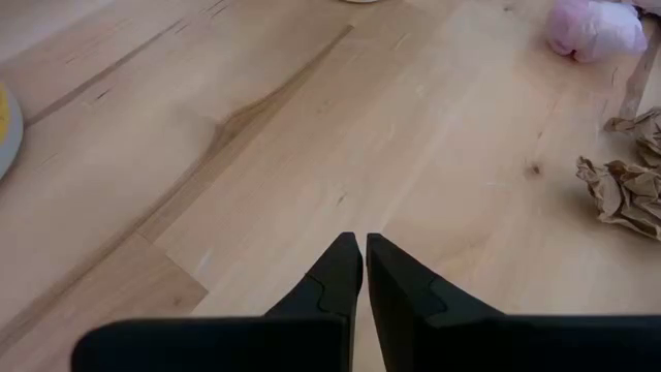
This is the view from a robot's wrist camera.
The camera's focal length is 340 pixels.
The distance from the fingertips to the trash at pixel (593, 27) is 8.2 in.
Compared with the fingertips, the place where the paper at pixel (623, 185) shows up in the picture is higher.
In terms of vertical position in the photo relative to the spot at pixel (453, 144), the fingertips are further down.
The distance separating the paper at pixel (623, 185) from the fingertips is 5.5 in.
